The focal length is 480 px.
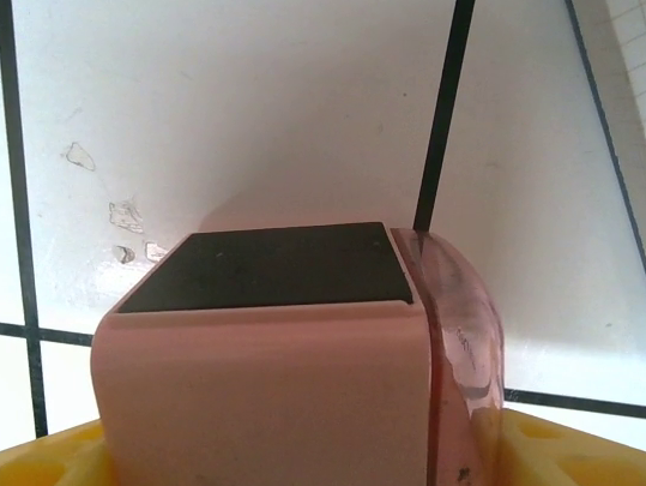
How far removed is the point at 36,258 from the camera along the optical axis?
0.391 ft

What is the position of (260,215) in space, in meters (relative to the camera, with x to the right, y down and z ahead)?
(-0.015, -0.007, 0.115)

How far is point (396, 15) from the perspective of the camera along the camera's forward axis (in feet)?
0.334

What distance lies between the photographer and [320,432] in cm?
6.6

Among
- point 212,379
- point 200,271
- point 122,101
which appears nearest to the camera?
point 212,379

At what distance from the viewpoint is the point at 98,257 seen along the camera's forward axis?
0.390ft

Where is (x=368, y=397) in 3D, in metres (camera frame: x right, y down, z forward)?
(0.006, 0.021, 0.064)

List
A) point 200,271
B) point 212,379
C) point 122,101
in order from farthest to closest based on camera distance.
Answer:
point 122,101 → point 200,271 → point 212,379

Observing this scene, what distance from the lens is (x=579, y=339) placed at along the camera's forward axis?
0.123 m

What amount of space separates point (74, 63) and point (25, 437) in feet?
0.359

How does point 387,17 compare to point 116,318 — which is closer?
point 116,318

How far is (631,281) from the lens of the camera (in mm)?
118

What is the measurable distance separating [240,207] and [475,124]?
57 millimetres

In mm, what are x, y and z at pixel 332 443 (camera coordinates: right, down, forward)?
(1, 29, 66)

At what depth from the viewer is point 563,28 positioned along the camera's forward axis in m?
0.102

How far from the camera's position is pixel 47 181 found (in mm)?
113

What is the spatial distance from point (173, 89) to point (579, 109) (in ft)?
0.297

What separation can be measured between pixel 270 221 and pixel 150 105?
38mm

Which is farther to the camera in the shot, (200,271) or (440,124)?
(440,124)

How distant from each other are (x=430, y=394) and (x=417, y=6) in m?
0.079

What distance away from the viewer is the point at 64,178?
113 mm

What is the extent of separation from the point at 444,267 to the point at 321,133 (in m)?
0.042
